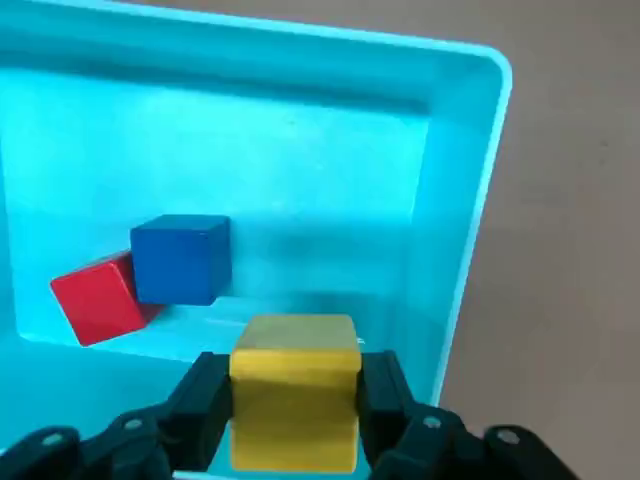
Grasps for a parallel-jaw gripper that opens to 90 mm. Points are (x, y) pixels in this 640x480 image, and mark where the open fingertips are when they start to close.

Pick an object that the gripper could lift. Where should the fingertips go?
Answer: [[158, 200], [223, 304]]

